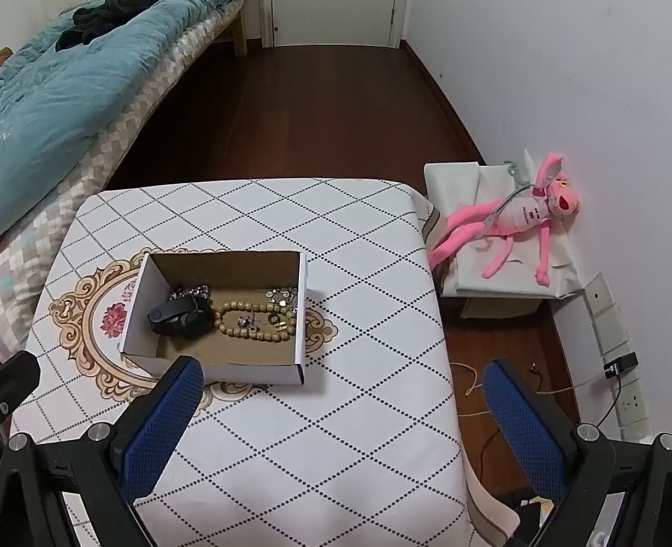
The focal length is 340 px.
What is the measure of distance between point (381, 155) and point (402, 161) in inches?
3.29

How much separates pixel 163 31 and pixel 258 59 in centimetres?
115.1

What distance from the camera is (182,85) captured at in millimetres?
1578

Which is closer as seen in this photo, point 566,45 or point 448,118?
point 566,45

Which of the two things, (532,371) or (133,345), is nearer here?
(133,345)

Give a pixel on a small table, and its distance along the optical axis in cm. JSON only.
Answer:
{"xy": [318, 438], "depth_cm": 30.5}

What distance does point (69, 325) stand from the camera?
347mm

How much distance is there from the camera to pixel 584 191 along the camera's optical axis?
0.614 metres

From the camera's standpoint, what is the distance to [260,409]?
0.318 m

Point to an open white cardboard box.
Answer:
(298,296)

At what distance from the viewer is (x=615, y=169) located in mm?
501

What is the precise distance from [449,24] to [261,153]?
3.483 ft

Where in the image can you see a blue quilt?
(44, 82)

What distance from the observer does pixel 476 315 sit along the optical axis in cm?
77.7

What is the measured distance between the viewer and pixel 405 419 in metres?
0.316

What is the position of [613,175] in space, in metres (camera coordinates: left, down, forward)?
(-0.587, -0.203, 0.511)

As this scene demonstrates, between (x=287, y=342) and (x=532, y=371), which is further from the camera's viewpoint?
(x=532, y=371)

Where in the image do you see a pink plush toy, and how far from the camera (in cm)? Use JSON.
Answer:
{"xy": [514, 225], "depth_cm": 74.0}

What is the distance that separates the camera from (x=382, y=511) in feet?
0.867

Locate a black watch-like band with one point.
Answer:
(177, 310)

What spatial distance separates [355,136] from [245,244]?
1041mm

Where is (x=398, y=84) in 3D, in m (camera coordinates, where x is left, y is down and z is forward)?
(-0.338, -1.027, 1.609)
